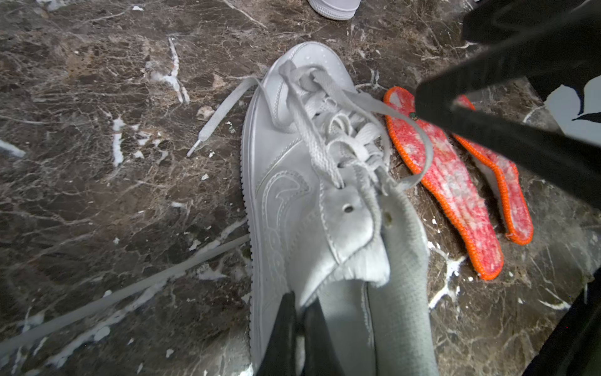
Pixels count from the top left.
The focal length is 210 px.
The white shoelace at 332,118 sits 9 centimetres from the gripper's fingertips.
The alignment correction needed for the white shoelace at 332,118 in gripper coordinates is 2 centimetres right and 6 centimetres up.
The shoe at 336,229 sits 4 centimetres from the gripper's fingertips.
